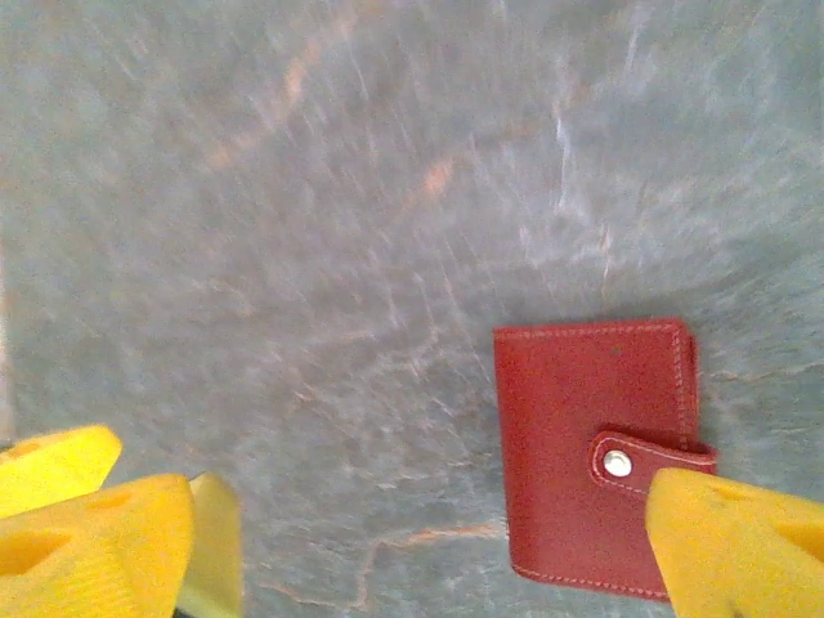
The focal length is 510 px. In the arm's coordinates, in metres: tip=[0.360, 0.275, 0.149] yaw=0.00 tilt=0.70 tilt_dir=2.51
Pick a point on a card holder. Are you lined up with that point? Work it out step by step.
Card holder: at (591, 451)
Where the gripper would land, going straight down: (595, 381)
Gap right in the image ≈ 0.000 m
Gap up in the image ≈ -0.027 m
Image right, in the arm's axes = (cos(yaw), sin(yaw)) = (cos(0.00), sin(0.00)) = (1.000, 0.000)
Image up, in the arm's axes = (-sin(yaw), cos(yaw)) = (0.000, 1.000)
Move = gap right · image right + gap up · image up = 0.000 · (1.000, 0.000) + (-0.027) · (0.000, 1.000) = (0.000, -0.027) m
Goal = tip + move = (0.360, 0.275) + (0.000, -0.027) = (0.360, 0.248) m
Distance to move = √(0.000² + (-0.027)²) = 0.027 m
Lined up (within 0.02 m)? 0.027 ≥ 0.02, so no
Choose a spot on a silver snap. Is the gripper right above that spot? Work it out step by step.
Silver snap: at (618, 462)
Where the gripper would land, going straight down: (595, 381)
Gap right in the image ≈ 0.010 m
Gap up in the image ≈ -0.029 m
Image right, in the arm's axes = (cos(yaw), sin(yaw)) = (cos(0.00), sin(0.00)) = (1.000, 0.000)
Image up, in the arm's axes = (-sin(yaw), cos(yaw)) = (0.000, 1.000)
Move = gap right · image right + gap up · image up = 0.010 · (1.000, 0.000) + (-0.029) · (0.000, 1.000) = (0.010, -0.029) m
Goal = tip + move = (0.360, 0.275) + (0.010, -0.029) = (0.370, 0.246) m
Distance to move = √(0.010² + (-0.029)²) = 0.031 m
Lined up (within 0.02 m)? 0.031 ≥ 0.02, so no
